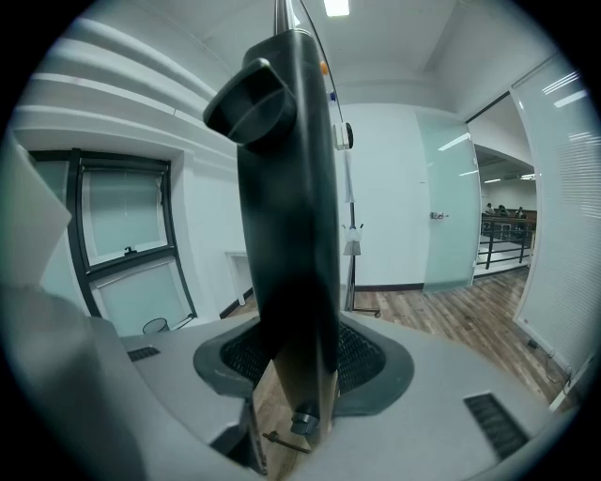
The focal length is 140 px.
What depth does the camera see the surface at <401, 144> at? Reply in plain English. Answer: Around 1.34 meters.
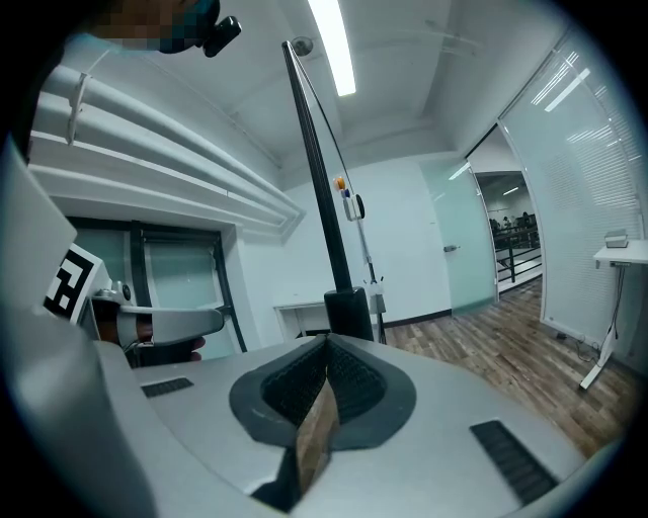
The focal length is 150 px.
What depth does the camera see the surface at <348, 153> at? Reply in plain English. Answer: Around 2.28 meters.
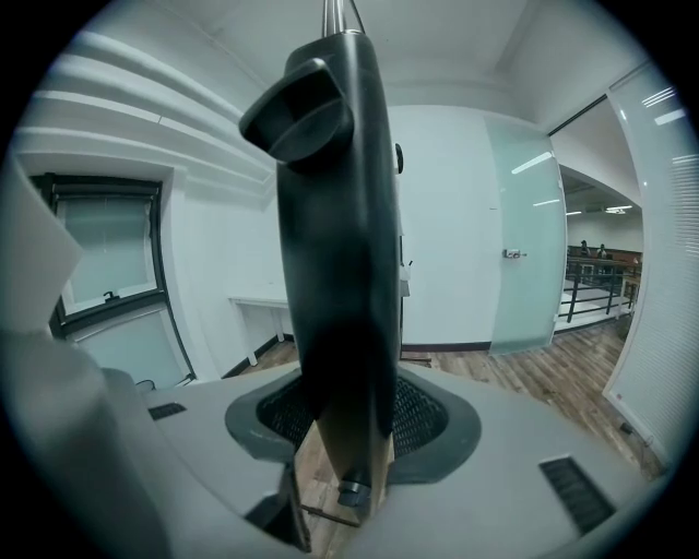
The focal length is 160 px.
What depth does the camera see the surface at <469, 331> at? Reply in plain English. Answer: Around 1.44 meters.
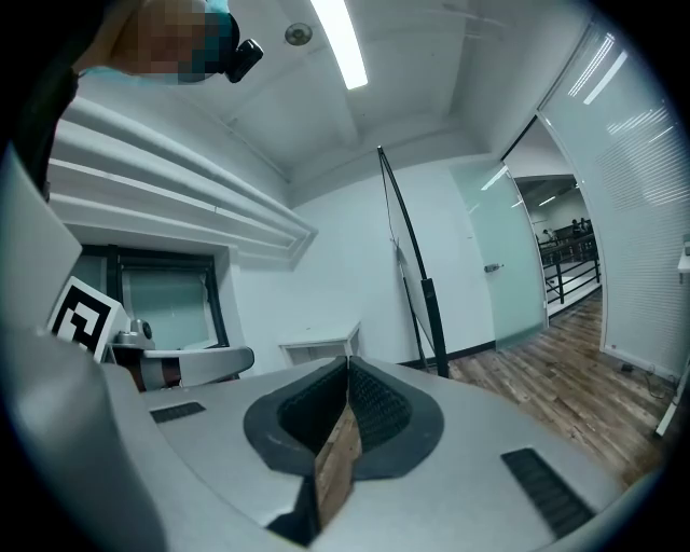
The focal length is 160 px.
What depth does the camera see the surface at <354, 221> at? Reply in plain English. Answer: Around 2.09 meters.
